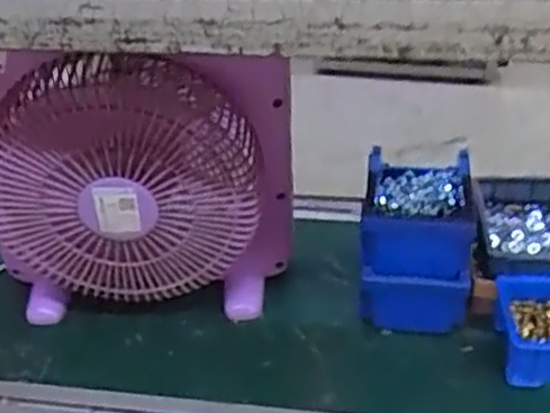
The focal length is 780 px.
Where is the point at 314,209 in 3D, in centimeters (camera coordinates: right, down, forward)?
(4.9, 0.4, 98.1)

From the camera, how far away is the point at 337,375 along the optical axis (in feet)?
2.44

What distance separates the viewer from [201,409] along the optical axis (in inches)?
27.65

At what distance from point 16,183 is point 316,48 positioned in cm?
32.1

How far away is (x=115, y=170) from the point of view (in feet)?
2.25

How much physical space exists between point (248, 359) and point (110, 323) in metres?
0.15

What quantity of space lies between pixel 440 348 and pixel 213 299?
23.4 centimetres

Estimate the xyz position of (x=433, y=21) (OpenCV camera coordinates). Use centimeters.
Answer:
(10.1, -11.8, 49.9)

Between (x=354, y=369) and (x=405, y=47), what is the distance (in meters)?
0.35

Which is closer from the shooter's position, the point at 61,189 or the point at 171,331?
the point at 61,189

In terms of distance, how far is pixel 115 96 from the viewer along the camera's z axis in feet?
2.05

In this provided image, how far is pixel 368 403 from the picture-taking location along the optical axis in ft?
2.35

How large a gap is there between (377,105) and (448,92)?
0.426ft

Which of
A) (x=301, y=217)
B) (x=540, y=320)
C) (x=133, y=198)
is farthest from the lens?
(x=301, y=217)

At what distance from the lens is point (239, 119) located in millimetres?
702

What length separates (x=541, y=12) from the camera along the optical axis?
1.618 ft

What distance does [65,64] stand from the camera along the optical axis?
0.64 metres

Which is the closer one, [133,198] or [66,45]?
[66,45]

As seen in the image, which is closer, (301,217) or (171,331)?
(171,331)

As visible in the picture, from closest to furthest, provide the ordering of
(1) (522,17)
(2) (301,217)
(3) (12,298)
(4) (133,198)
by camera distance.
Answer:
1. (1) (522,17)
2. (4) (133,198)
3. (3) (12,298)
4. (2) (301,217)

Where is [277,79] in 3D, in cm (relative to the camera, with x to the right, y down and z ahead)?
(0.2, -11.6, 70.9)

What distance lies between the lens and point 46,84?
66.7 cm

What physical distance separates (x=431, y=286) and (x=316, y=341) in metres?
0.12
